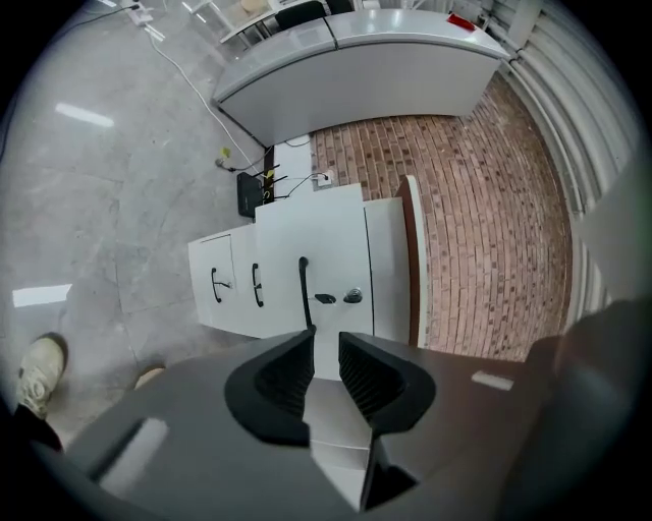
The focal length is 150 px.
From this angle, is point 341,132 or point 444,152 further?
point 341,132

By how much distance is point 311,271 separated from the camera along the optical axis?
219 millimetres

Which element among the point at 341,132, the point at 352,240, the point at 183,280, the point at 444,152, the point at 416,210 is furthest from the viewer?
the point at 341,132

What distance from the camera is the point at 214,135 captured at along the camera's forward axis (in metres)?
0.59

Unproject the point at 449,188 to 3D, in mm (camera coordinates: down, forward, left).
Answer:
(-437, 752, -778)

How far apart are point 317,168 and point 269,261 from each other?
3.255 feet

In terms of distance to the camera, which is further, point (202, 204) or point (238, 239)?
point (202, 204)

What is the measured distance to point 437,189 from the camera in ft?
2.55

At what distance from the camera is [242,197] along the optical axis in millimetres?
792

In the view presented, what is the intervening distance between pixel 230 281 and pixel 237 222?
19.61 inches

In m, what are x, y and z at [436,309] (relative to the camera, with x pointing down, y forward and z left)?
(0.314, 0.796, -0.685)

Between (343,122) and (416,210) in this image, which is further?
(343,122)

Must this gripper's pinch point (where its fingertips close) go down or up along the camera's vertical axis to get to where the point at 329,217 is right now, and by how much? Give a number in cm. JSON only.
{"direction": "up", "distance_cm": 11.1}

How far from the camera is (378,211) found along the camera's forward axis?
0.30 metres

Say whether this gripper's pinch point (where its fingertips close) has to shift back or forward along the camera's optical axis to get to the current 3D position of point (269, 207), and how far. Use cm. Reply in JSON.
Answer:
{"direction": "forward", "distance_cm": 12.1}

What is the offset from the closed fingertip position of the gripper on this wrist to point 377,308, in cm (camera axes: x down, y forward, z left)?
(5.6, 20.6, -10.7)

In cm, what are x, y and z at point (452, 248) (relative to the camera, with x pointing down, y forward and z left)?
(-6.0, 76.4, -76.6)

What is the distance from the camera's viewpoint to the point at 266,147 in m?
1.03

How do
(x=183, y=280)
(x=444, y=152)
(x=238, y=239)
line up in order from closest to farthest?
(x=238, y=239), (x=183, y=280), (x=444, y=152)

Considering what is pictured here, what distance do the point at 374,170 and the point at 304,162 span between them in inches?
19.38

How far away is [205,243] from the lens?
465 mm

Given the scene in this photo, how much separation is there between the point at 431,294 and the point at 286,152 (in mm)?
1399

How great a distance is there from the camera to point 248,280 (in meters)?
0.41

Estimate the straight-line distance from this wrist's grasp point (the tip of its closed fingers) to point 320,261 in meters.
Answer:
0.12

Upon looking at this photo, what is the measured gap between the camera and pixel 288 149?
100.7 centimetres

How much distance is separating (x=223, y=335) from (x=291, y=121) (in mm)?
1327

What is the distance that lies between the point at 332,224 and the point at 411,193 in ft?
0.52
